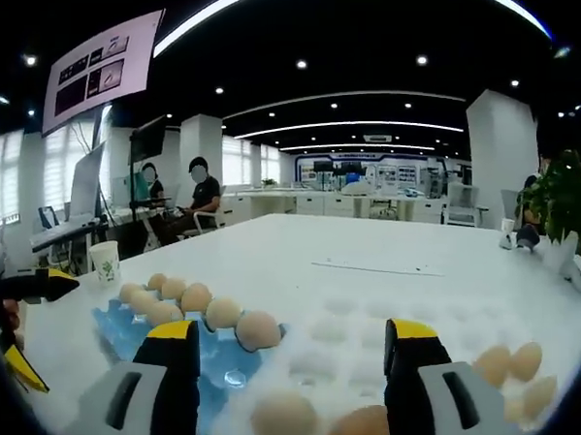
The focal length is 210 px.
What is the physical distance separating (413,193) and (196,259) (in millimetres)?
3328

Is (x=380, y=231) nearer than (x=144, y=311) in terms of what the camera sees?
No

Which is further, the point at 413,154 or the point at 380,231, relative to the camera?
the point at 413,154

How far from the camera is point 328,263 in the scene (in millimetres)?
434

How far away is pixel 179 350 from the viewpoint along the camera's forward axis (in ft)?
0.218

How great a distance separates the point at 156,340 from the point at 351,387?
132 millimetres

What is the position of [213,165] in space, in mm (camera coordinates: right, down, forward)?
(-1764, -1224, 4402)

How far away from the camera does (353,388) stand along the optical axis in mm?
103

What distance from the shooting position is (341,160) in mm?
5818

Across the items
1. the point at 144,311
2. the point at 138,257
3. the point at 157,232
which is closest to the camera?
the point at 144,311

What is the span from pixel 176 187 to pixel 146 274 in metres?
2.585

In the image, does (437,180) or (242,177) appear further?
(242,177)

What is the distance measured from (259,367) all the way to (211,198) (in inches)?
86.29

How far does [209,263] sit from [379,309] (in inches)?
14.83

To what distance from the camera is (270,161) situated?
20.657ft

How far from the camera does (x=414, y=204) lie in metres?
2.256

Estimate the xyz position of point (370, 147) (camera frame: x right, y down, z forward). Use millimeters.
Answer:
(2338, -2088, 5499)

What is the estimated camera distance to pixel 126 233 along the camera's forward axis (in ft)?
5.148

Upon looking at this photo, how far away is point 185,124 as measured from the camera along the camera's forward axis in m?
4.022

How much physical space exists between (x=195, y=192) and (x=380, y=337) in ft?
8.020

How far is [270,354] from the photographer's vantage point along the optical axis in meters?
0.146

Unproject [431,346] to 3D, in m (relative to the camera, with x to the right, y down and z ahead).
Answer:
(0.064, 0.057, 0.062)

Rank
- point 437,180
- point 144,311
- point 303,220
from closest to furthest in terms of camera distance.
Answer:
1. point 144,311
2. point 303,220
3. point 437,180
